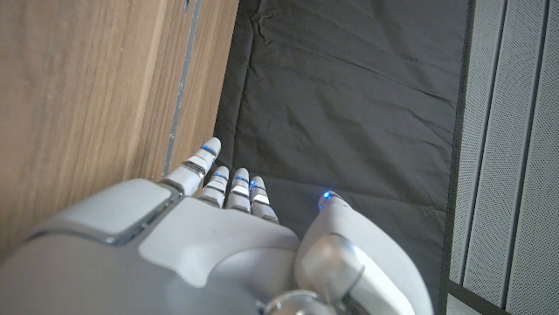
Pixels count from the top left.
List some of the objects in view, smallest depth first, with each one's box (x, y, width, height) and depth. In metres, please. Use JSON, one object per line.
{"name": "black fabric sheet", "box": [215, 0, 253, 309], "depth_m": 0.617}
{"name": "grey perforated panel", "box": [450, 0, 54, 284], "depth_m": 1.145}

